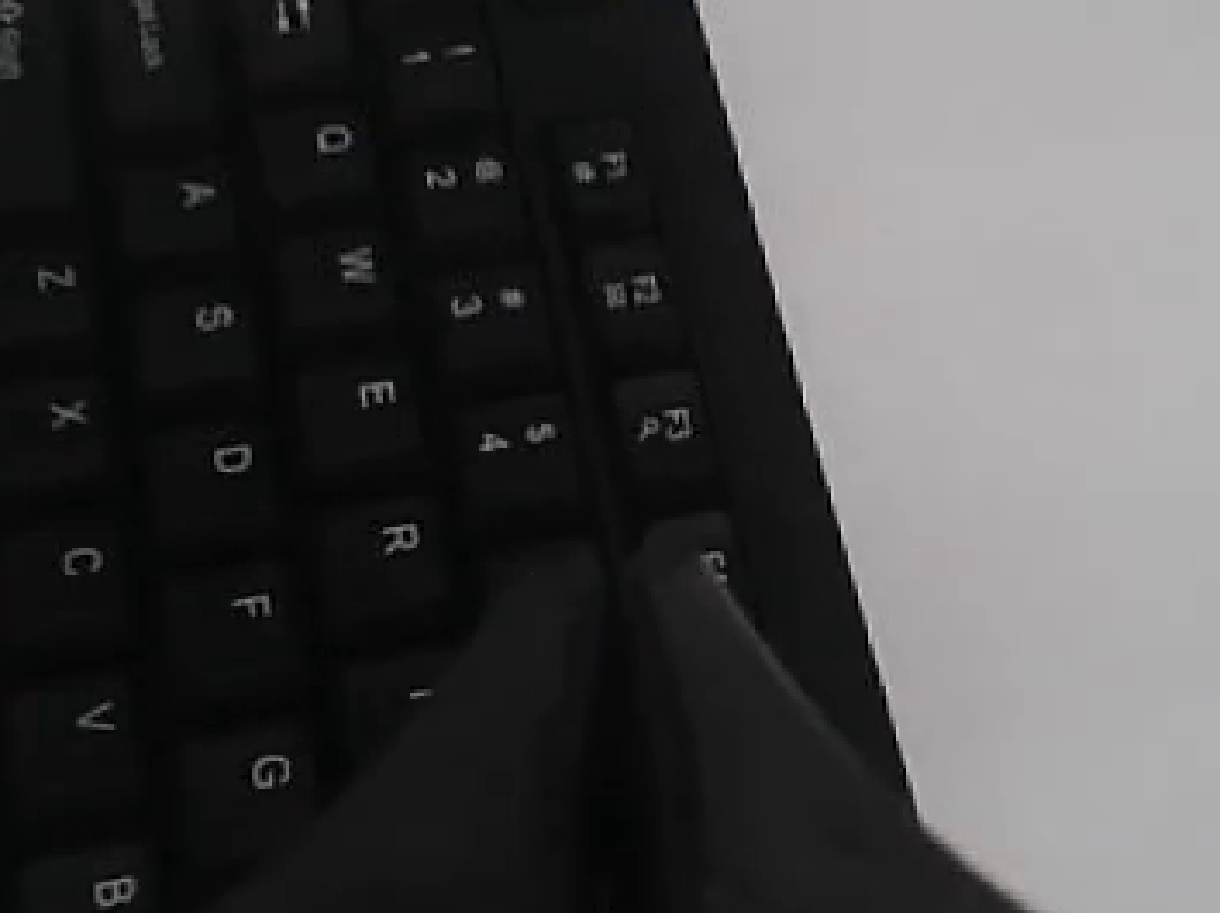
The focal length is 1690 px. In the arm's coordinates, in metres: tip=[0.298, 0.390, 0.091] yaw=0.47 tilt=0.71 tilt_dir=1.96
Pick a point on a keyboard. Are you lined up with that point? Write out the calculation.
Keyboard: pixel (180, 294)
Spot straight below the gripper: (518, 828)
Gap right in the image ≈ -0.047 m
Gap up in the image ≈ 0.064 m
Image right, in the arm's axes = (cos(yaw), sin(yaw)) = (cos(0.47), sin(0.47)) = (0.892, 0.453)
Image up, in the arm's axes = (-sin(yaw), cos(yaw)) = (-0.453, 0.892)
Move = gap right × image right + gap up × image up = -0.047 × (0.892, 0.453) + 0.064 × (-0.453, 0.892) = (-0.071, 0.036) m
Goal = tip + move = (0.298, 0.390) + (-0.071, 0.036) = (0.227, 0.426) m
Distance to move = √((-0.071)² + 0.036²) = 0.080 m
Lined up (within 0.02 m)? 0.080 ≥ 0.02, so no
